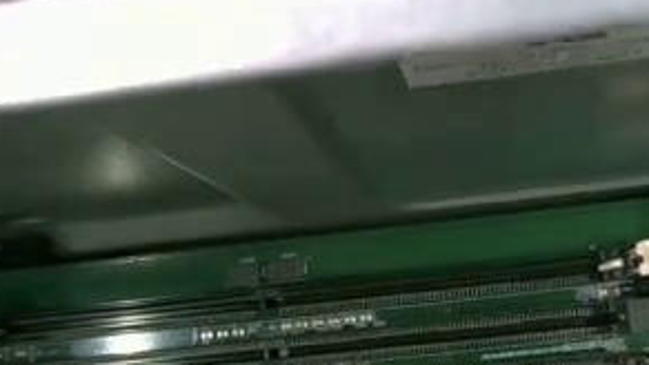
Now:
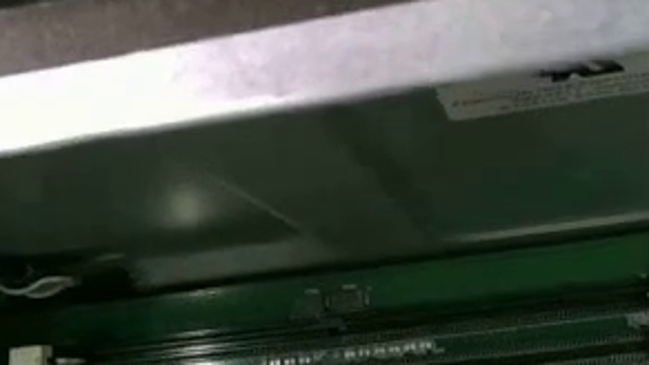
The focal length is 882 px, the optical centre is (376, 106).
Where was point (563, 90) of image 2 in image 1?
[536, 56]
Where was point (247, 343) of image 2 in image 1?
[177, 314]
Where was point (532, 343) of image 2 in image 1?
[477, 317]
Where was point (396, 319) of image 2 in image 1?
[336, 290]
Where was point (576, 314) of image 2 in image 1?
[524, 287]
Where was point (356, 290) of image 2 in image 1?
[295, 259]
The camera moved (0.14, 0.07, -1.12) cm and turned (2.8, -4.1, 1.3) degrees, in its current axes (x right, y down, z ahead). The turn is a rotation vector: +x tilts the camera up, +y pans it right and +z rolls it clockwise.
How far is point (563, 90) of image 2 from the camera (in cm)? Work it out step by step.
Same point in image 1: (536, 56)
Lens distortion: small
Corrected for the turn = (536, 56) rotated by (-2.8, 4.1, -1.3) degrees = (601, 94)
Disparity in x = 601 - 563 = 38 px
Pixels from centre = 601 - 376 = 225 px
Depth = (focal length * move right - pixels from centre * move ahead) / disparity = (882 * 0.14 - 225 * (-1.12)) / 38 = (123.48 - (-252)) / 38 = 375.48 / 38 = 9.9 cm
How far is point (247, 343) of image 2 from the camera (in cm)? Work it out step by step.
Same point in image 1: (177, 314)
Lens distortion: small
Corrected for the turn = (177, 314) rotated by (-2.8, 4.1, -1.3) degrees = (246, 361)
Disparity in y = 361 - 343 = 18 px
Pixels from centre = 361 - 106 = 255 px
Depth = (focal length * move down - pixels from centre * move ahead) / disparity = (882 * 0.07 - 255 * (-1.12)) / 18 = (61.74 - (-285.6)) / 18 = 347.34 / 18 = 19.3 cm
